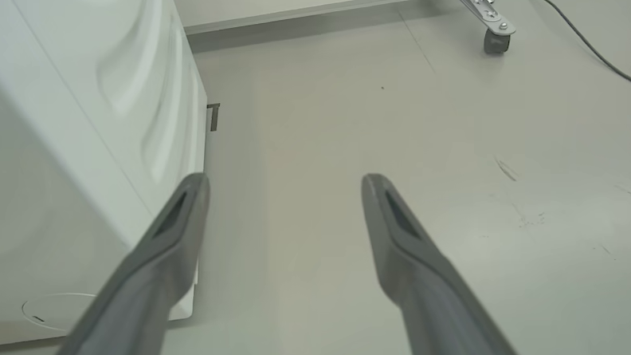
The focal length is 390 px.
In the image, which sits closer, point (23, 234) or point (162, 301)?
point (162, 301)

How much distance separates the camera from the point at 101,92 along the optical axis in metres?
0.32

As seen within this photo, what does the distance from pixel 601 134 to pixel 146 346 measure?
796 mm

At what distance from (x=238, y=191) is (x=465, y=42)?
1.975ft

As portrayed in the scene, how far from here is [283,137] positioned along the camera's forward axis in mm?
737

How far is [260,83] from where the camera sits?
858mm

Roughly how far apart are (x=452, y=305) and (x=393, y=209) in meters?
0.03

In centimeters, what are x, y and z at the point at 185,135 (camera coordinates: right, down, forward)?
(-20.1, -6.5, 58.7)

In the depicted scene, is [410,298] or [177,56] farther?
[177,56]

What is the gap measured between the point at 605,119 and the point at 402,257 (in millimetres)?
781

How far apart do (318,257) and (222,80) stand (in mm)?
505

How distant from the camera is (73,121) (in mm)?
271

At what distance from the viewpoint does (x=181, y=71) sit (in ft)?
2.04

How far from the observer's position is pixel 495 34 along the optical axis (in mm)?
806

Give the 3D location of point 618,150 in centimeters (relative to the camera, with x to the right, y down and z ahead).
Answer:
(47.1, -4.2, 65.6)

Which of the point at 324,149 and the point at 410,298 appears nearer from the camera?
the point at 410,298

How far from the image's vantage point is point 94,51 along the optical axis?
0.32m

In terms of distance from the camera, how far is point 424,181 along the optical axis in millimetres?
640

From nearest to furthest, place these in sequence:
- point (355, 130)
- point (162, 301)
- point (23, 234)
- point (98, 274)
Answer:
point (162, 301) → point (23, 234) → point (98, 274) → point (355, 130)

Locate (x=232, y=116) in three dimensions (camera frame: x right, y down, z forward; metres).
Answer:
(-0.170, -0.125, 0.787)

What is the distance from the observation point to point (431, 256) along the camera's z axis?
0.282 ft

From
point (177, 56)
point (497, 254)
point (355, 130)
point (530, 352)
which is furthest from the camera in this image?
point (355, 130)

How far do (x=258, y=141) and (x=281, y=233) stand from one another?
0.21 m
